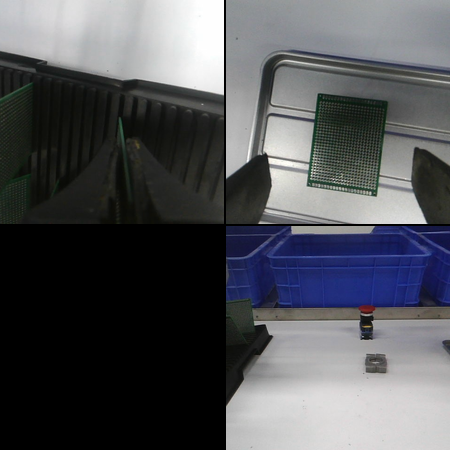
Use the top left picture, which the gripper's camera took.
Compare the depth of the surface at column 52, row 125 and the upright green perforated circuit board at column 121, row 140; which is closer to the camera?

upright green perforated circuit board at column 121, row 140

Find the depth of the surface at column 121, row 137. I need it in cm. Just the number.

12

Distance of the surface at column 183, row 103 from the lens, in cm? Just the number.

14

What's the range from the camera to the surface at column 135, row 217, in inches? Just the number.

3

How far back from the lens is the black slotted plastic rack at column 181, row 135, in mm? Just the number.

142

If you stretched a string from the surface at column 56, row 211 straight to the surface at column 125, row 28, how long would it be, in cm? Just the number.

15

